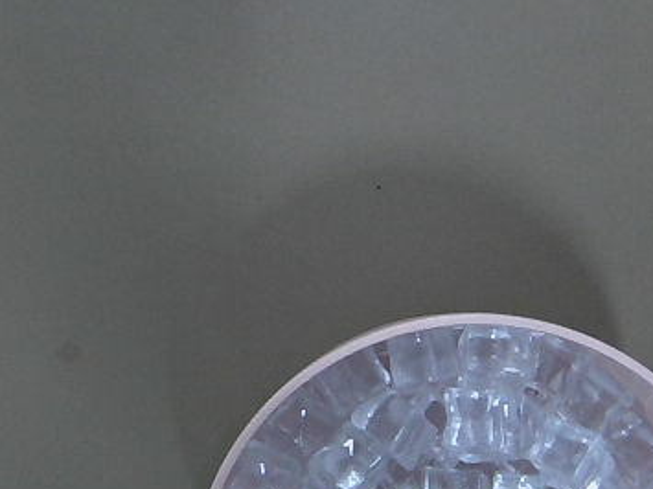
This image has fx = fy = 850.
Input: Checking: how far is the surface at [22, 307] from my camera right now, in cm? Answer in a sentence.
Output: The surface at [22, 307] sits 39.0 centimetres from the camera.
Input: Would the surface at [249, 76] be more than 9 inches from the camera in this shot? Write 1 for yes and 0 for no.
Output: 1
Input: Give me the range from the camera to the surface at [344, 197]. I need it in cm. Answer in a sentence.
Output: Along the camera's viewing axis, the surface at [344, 197] is 38.7 centimetres out.
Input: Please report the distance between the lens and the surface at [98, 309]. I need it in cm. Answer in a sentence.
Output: The camera sees the surface at [98, 309] at a depth of 39.1 centimetres.
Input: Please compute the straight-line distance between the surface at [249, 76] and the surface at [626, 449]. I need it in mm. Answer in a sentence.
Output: In the real scene, the surface at [249, 76] and the surface at [626, 449] are separated by 216 millimetres, point to point.
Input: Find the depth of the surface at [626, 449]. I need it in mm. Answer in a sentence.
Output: Along the camera's viewing axis, the surface at [626, 449] is 329 millimetres out.
